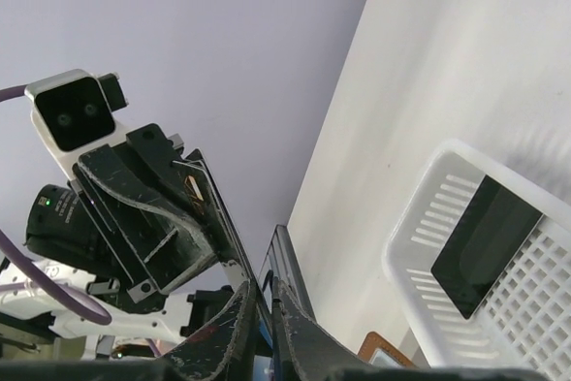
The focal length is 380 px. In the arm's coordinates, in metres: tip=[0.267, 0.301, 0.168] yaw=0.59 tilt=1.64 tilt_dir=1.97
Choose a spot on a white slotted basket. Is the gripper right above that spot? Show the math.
White slotted basket: pixel (527, 324)
Going straight down, the gripper lands at: (558, 360)
Offset right in the picture ≈ -0.002 m
Offset up in the picture ≈ 0.024 m
Picture right, in the arm's axes = (cos(yaw), sin(yaw)) = (cos(0.59), sin(0.59)) = (0.831, 0.556)
Picture up, in the arm's axes = (-sin(yaw), cos(yaw)) = (-0.556, 0.831)
Move = offset right · picture right + offset up · picture up = -0.002 · (0.831, 0.556) + 0.024 · (-0.556, 0.831) = (-0.015, 0.019) m
Goal = tip + move = (0.267, 0.301) + (-0.015, 0.019) = (0.252, 0.320) m
Length of the move = √((-0.015)² + 0.019²) = 0.024 m
Lined up (within 0.02 m)? 0.024 ≥ 0.02, so no
